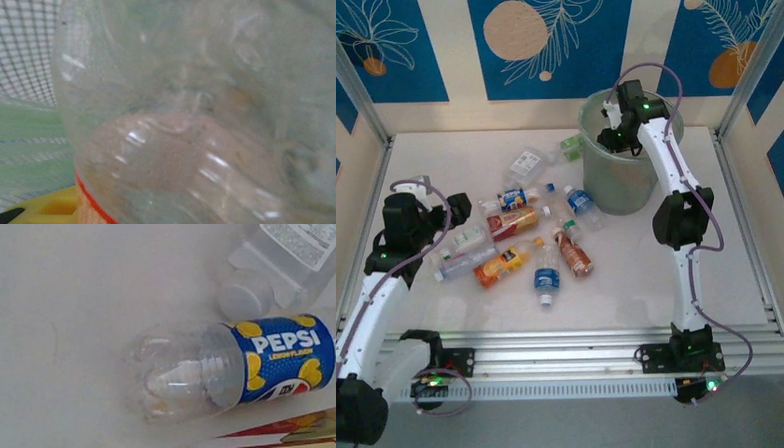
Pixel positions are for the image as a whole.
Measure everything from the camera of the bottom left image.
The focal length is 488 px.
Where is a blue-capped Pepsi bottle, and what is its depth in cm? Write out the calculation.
Pixel: (271, 363)
Endpoints: (260, 319), (273, 397)
Apparent span = √((273 − 260)² + (397 − 319)²) = 79 px
Physical span ≈ 5.2 cm
Depth = focal length × physical span ÷ apparent span = 488 × 5.2 ÷ 79 = 32.1 cm
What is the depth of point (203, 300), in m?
0.392
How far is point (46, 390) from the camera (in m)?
0.308
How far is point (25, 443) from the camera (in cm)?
28.7
